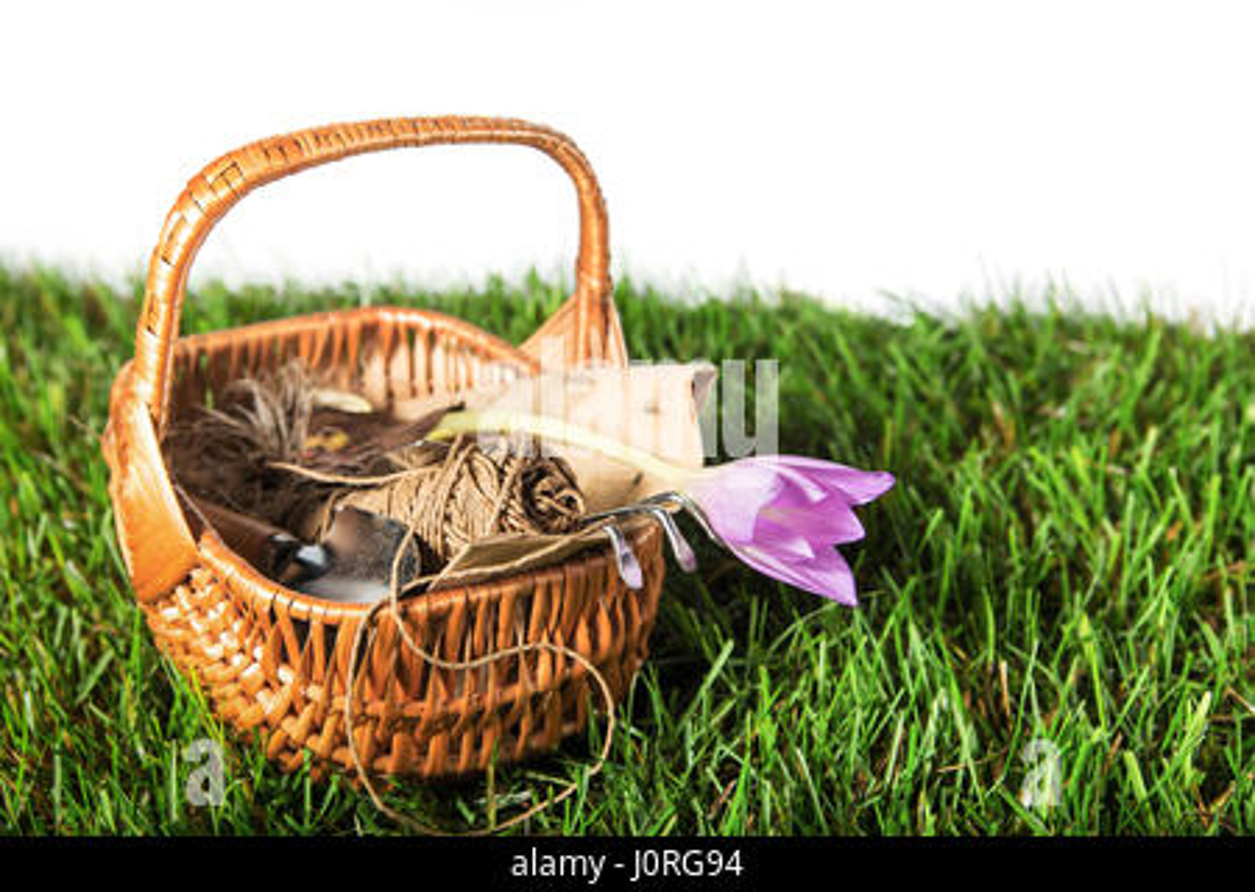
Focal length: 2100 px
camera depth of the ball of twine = 0.81 m
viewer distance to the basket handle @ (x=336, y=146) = 0.78 m
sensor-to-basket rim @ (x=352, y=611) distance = 0.75 m
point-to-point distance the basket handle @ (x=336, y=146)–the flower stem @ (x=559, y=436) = 0.14 m
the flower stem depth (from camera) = 0.83 m
